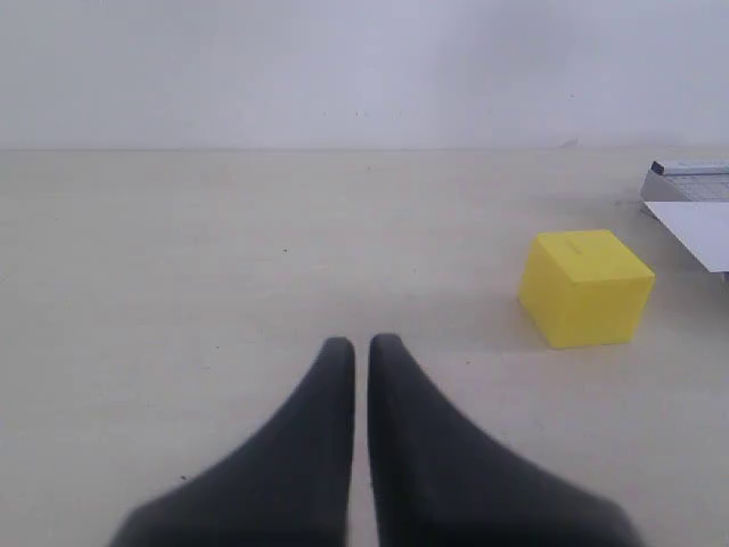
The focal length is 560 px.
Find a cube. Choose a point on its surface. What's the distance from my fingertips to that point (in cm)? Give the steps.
Where the fingertips would meet: pixel (370, 397), depth ≈ 12.0 cm
Cube: pixel (583, 286), depth ≈ 36.4 cm
Forward = object depth - fingertip depth = 36.4 - 12.0 = 24.4 cm
Right of the fingertips ≈ 14.1 cm
Down from the fingertips ≈ -0.7 cm
Total distance = √(forward² + right² + down²) = √(24.4² + 14.1² + (-0.7)²) = 28.2 cm
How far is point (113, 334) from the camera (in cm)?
38.6
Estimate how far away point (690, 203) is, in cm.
51.6
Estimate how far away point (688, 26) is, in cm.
63.9
